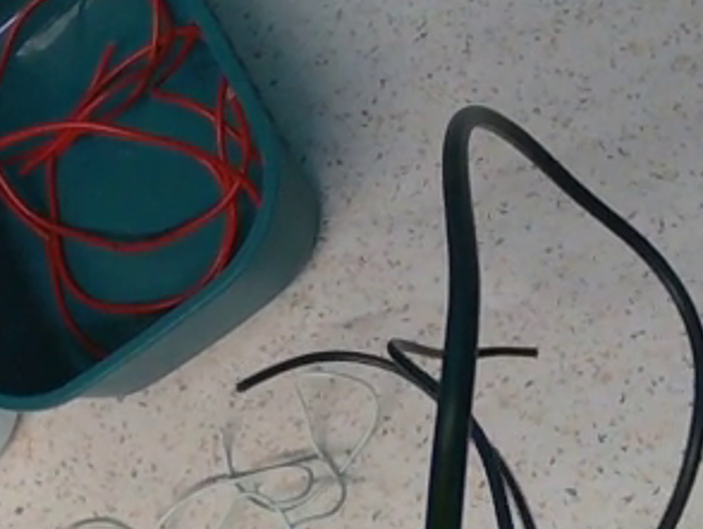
Query: Okay, how far behind the point at 347,286 does the point at 77,25 sit (cm)? Just the number.
Result: 8.8
Query: Which one is less deep in the scene, the point at 596,317 or the point at 156,410?
Result: point at 596,317
Query: distance camera the point at 651,453
I need it in cm. Just the number.
Result: 33.8
